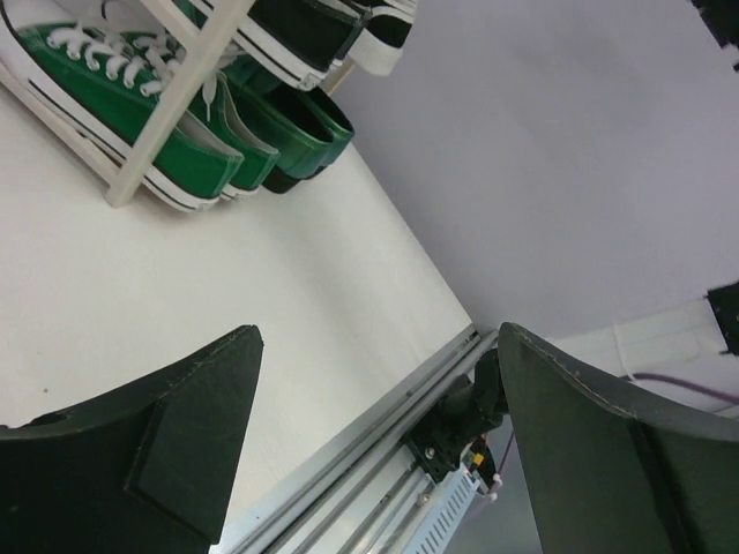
Of point (83,206) and point (598,279), the one sitting further away is point (598,279).
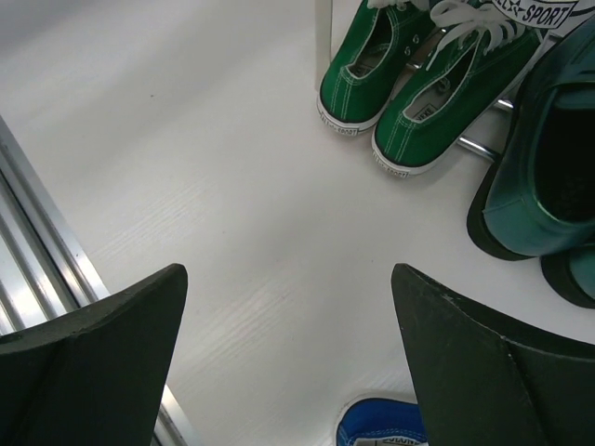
Of point (201,415) and point (170,329), the one sitting further away is point (201,415).
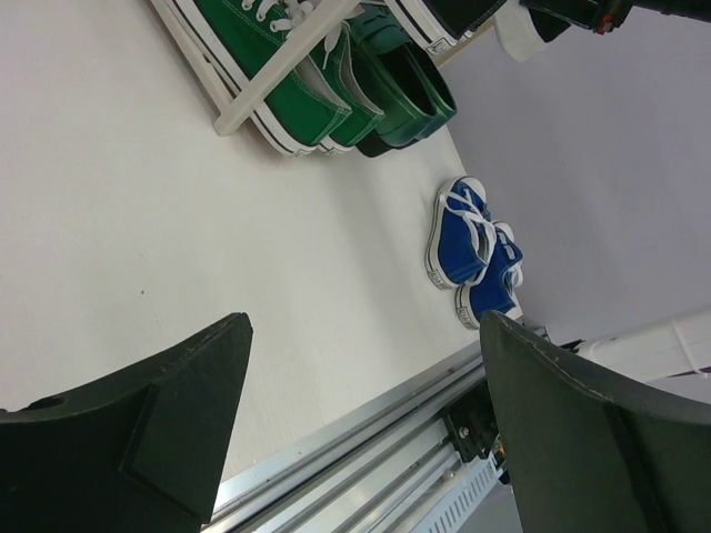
Of point (528,502) and point (163,183), the one sitting further away is point (163,183).
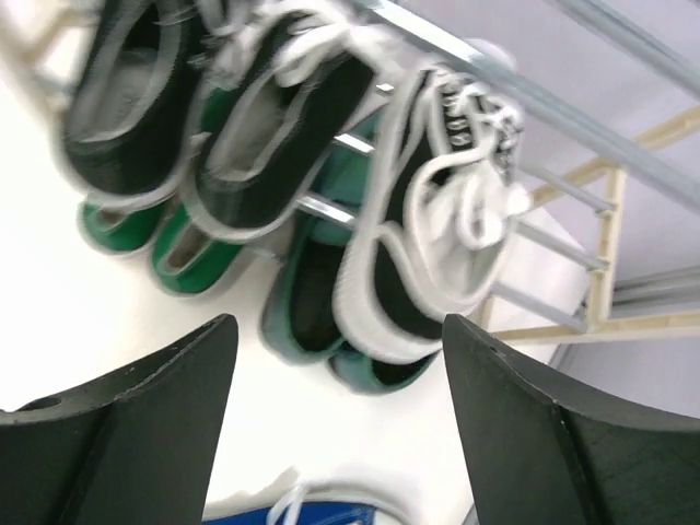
Of point (340,420) and point (246,205), the one sitting further away is point (340,420).
